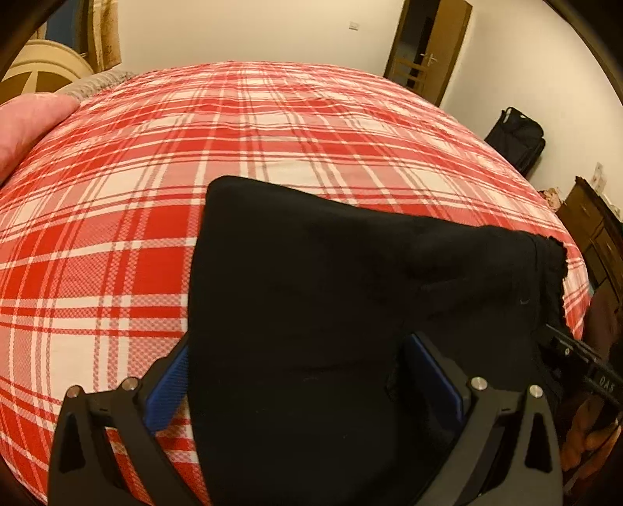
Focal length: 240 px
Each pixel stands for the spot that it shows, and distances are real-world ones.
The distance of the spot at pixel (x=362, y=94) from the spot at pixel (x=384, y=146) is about 0.358 m.
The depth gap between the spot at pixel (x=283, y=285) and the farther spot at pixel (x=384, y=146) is 0.178 m.
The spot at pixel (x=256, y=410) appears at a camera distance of 0.080 m.
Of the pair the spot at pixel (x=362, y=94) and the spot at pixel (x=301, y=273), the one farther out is the spot at pixel (x=362, y=94).
